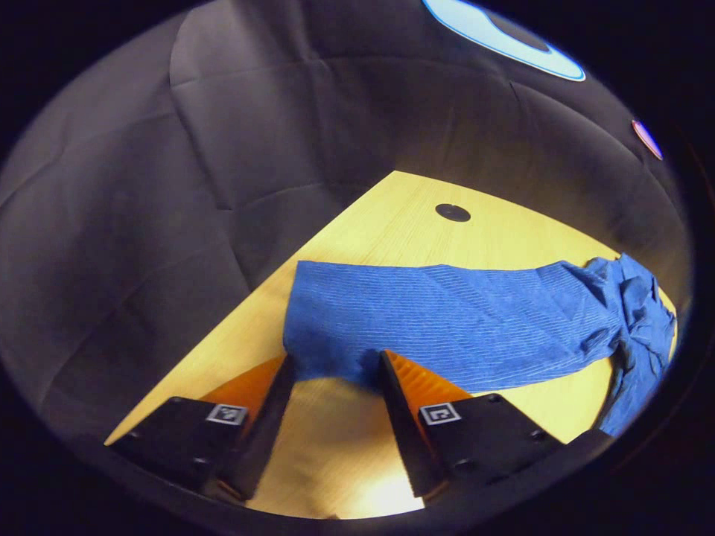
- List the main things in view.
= Blue striped cloth, wooden tabletop, black fabric, gripper fingers
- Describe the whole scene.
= A two-fingered gripper with orange and black parts is over a light wooden table. A blue striped garment lies on the table, flat at one end and bunched up at the right. Dark, creased fabric surrounds the table in the background.
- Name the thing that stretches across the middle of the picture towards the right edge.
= A blue striped piece of clothing
- Which has the larger depth value, the point at (369, 144) or the point at (367, 351)?
= point at (369, 144)
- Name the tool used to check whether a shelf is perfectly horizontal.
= A spirit level
- Compute the depth of the point at pixel (325, 339) in camera coordinates. I need it in millimeters. Number only.
= 163
- Compute the norm of the vector from the outstretched sleeve at pixel (455, 319) to the point at pixel (325, 339). I need it in millimeters. Number only.
= 106
